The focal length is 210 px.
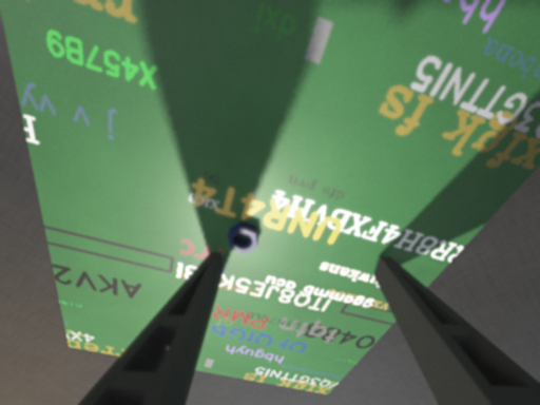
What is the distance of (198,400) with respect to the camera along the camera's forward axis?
0.158 metres

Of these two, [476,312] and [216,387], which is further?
[216,387]

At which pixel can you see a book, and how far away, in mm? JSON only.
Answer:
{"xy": [273, 152], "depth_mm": 63}

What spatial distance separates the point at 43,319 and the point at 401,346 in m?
0.205

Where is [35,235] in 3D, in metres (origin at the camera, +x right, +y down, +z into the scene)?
(-0.103, 0.015, 0.092)

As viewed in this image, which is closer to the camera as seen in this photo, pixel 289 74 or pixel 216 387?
pixel 289 74

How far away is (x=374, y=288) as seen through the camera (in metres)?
0.088

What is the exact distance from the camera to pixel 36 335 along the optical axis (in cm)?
12.5

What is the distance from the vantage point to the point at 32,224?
0.089 meters

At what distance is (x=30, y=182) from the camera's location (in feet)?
0.264

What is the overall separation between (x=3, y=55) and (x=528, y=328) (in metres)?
0.251

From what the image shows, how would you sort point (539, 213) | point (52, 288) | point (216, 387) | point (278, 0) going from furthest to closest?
point (216, 387), point (52, 288), point (539, 213), point (278, 0)

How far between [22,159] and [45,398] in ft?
0.667

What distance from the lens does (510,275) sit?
0.097 meters

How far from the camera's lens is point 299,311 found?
0.095m

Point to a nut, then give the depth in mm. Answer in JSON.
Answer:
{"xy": [239, 243], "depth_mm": 76}

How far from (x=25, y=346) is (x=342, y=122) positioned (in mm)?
217

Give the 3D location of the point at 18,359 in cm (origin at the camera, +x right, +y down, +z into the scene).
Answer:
(-16.4, 10.2, 13.7)

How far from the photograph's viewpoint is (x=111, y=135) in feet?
0.203
